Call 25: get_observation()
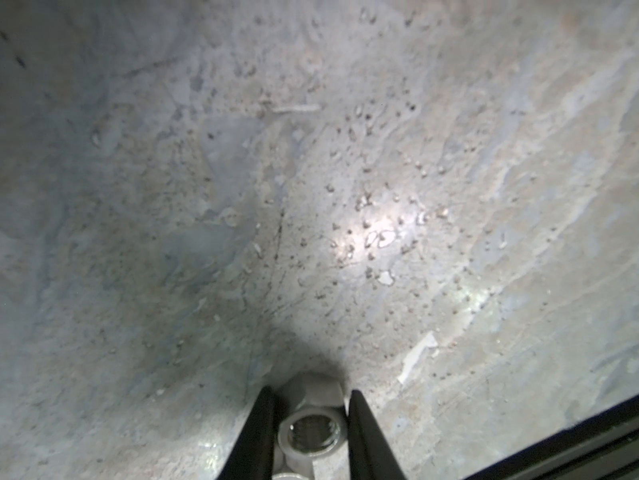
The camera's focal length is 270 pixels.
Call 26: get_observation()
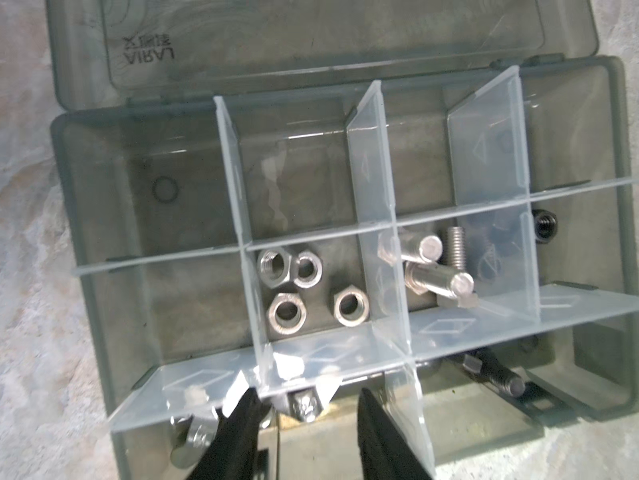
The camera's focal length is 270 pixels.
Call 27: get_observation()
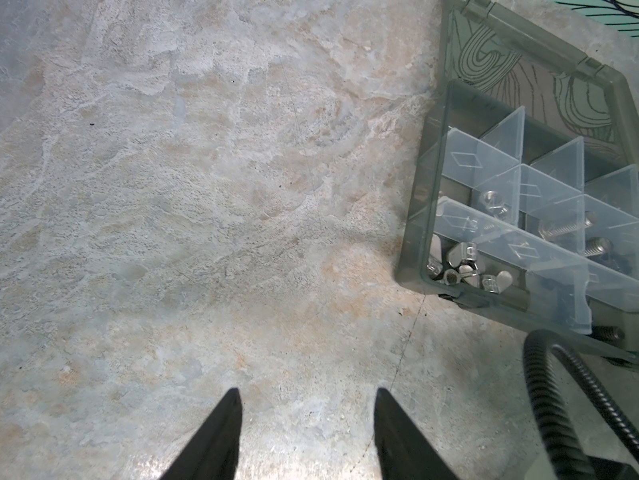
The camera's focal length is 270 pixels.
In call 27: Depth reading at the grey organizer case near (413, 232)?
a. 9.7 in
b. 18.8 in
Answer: a.
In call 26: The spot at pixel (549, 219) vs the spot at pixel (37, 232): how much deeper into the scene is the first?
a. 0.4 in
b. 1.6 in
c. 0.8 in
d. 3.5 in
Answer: b.
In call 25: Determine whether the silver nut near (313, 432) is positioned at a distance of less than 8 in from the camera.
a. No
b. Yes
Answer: b.
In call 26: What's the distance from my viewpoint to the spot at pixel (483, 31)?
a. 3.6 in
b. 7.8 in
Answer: b.
